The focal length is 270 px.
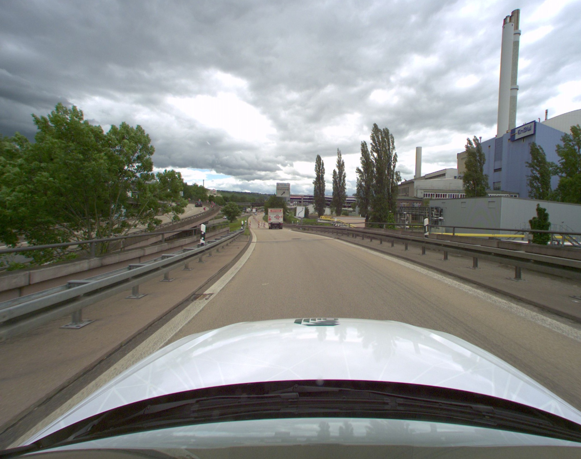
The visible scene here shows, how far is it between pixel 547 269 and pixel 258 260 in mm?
7941

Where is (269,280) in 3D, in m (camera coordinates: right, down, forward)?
(-0.50, 1.24, 6.90)

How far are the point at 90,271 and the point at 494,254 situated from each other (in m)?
8.41

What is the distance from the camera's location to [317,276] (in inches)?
273

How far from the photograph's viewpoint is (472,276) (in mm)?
5756

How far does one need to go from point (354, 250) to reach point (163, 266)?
311 inches

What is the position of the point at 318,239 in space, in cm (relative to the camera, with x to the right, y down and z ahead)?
(200, 65, 1850)

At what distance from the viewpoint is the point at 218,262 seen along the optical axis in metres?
9.34

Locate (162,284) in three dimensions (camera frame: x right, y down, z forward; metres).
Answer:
(-2.80, 1.19, 6.29)

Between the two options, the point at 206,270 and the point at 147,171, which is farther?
the point at 147,171

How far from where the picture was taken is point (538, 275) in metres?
5.57

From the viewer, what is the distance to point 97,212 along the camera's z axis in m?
13.2

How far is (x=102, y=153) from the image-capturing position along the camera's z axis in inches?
428

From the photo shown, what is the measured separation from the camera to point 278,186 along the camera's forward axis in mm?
54832

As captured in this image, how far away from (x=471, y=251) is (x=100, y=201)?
14.8 m

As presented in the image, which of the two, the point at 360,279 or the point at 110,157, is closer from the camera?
the point at 360,279

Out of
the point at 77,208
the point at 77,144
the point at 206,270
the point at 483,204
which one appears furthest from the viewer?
the point at 483,204

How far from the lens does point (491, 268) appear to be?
643 cm

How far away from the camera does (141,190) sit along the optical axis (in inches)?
551

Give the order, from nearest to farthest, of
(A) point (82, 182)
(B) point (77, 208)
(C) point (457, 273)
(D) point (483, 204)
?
(C) point (457, 273)
(A) point (82, 182)
(B) point (77, 208)
(D) point (483, 204)

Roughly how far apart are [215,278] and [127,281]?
9.62 ft

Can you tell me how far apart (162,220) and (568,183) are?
76200 millimetres
